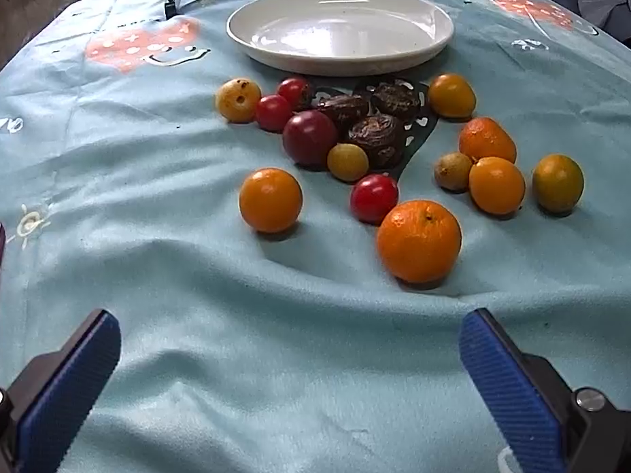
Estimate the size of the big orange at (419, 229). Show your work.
Actual size ≈ 4.4 cm
Endpoints: (419, 200), (419, 283)
Size in pixels = 283 - 200 = 83 px
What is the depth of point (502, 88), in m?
0.368
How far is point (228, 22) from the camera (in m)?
0.443
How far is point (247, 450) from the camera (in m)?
0.143
